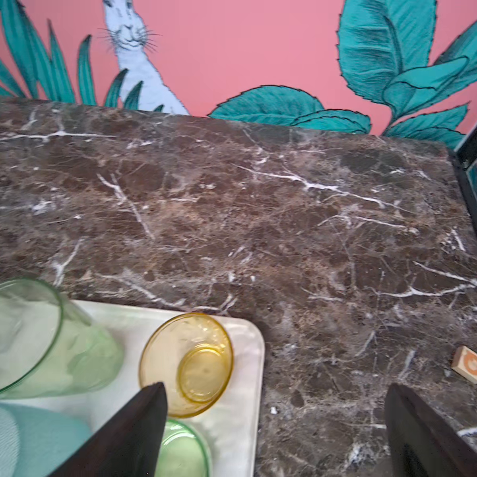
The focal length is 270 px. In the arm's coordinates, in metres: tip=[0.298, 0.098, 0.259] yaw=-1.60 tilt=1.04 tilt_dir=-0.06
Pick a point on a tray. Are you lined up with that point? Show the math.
Tray: pixel (227, 424)
Where the gripper would land if lowered vertically: (264, 422)
Gap right in the picture: about -0.040 m
Gap up in the picture: about -0.003 m
Picture right, in the arm's axes = (cos(yaw), sin(yaw)) = (cos(-1.60), sin(-1.60)) = (-0.029, -1.000)
Picture up, in the arm's axes = (-sin(yaw), cos(yaw)) = (1.000, -0.029)
Move = gap right * picture right + gap up * picture up = -0.040 * (-0.029, -1.000) + (-0.003) * (1.000, -0.029) = (-0.002, 0.040) m
Goal = tip + move = (0.298, 0.098) + (-0.002, 0.040) = (0.296, 0.138) m
Length of the move = sqrt((-0.002)^2 + 0.040^2) = 0.040 m
Lined up (within 0.02 m)? 0.040 >= 0.02, so no
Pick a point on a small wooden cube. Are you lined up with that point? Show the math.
Small wooden cube: pixel (468, 363)
Where the gripper would land if lowered vertically: (264, 422)
Gap right in the picture: about 0.252 m
Gap up in the picture: about 0.059 m
Picture right, in the arm's axes = (cos(yaw), sin(yaw)) = (cos(-1.60), sin(-1.60)) = (-0.029, -1.000)
Picture up, in the arm's axes = (-sin(yaw), cos(yaw)) = (1.000, -0.029)
Move = gap right * picture right + gap up * picture up = 0.252 * (-0.029, -1.000) + 0.059 * (1.000, -0.029) = (0.052, -0.254) m
Goal = tip + move = (0.298, 0.098) + (0.052, -0.254) = (0.350, -0.156) m
Length of the move = sqrt(0.052^2 + (-0.254)^2) = 0.259 m
Lined up (within 0.02 m)? 0.259 >= 0.02, so no
